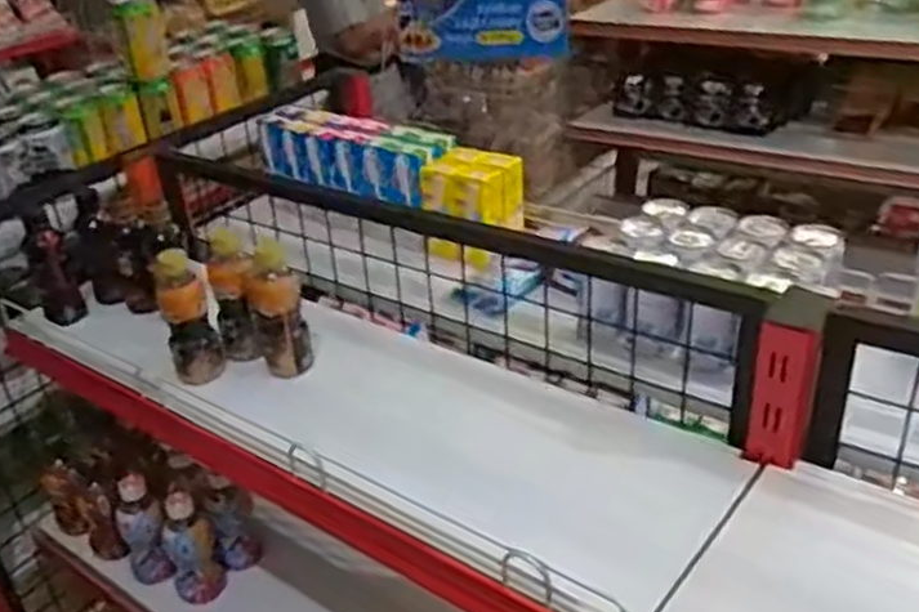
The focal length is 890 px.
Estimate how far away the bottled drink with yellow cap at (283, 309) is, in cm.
96.2
